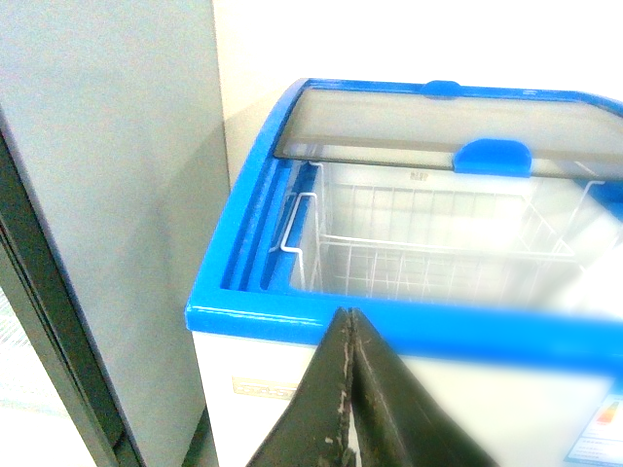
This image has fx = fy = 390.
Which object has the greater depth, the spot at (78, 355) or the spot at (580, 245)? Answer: the spot at (580, 245)
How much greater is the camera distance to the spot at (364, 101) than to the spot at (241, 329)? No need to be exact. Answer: 395 millimetres
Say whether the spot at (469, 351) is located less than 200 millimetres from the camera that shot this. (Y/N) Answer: N
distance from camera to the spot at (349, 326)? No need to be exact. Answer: 88 millimetres
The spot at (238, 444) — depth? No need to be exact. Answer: 366 millimetres
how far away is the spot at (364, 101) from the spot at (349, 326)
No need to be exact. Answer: 655 millimetres
